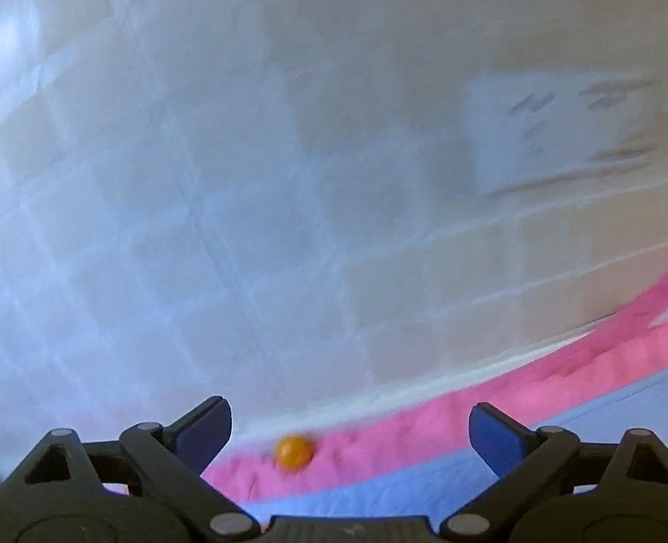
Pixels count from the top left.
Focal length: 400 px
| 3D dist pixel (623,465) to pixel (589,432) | 317 mm |
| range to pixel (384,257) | 308 mm |
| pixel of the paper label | (562,135) |
